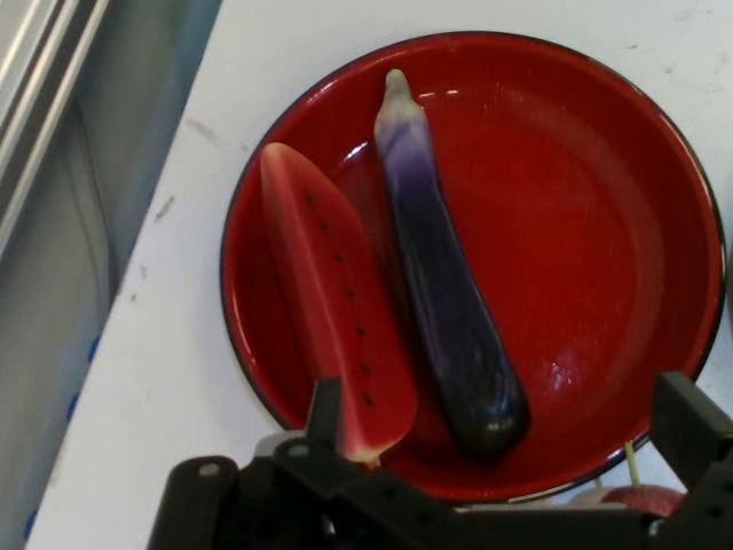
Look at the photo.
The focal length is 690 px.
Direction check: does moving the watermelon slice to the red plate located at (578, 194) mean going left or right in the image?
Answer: right
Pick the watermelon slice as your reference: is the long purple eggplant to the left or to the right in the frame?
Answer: right
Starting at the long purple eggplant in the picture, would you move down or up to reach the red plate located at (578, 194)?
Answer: up
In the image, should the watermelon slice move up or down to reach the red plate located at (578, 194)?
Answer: up
